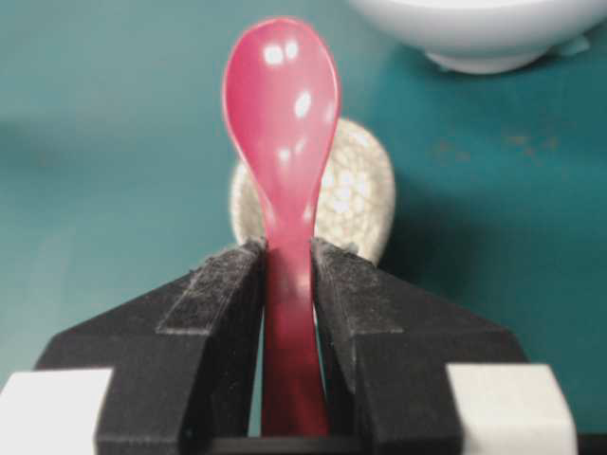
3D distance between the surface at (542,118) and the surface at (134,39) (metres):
0.252
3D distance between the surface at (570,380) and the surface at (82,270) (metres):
0.217
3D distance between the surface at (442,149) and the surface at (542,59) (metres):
0.075
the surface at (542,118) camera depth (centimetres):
28.7
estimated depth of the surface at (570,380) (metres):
0.218
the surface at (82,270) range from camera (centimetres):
29.4
